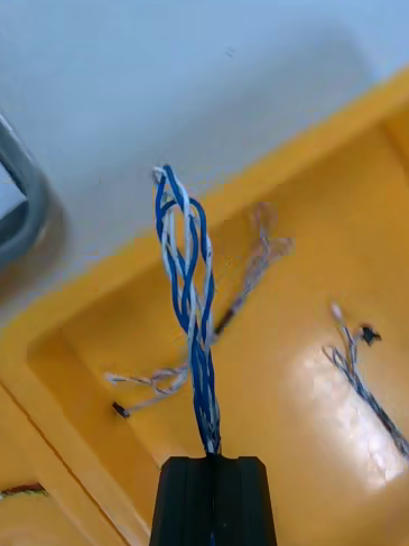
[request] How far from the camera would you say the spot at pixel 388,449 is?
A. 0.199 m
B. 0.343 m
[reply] B
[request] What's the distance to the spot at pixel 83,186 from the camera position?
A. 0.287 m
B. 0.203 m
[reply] A
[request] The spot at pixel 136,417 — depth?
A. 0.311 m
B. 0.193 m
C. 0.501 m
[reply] A
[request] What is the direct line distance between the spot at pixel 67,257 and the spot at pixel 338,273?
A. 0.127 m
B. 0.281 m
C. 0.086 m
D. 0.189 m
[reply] D
